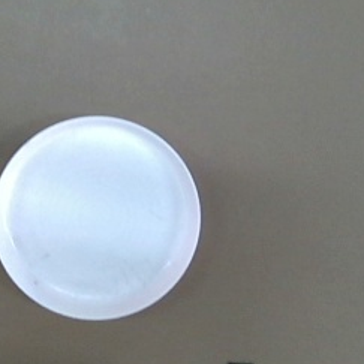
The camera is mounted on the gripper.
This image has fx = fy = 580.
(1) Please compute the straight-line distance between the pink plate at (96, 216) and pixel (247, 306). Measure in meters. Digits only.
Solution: 0.169
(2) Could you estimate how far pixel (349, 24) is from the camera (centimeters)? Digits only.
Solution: 53.5
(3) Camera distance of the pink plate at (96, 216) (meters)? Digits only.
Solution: 0.523
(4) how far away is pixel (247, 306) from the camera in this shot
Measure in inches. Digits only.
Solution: 22.3
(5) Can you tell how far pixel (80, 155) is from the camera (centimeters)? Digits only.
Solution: 50.8
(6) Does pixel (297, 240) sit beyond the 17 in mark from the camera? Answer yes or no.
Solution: yes
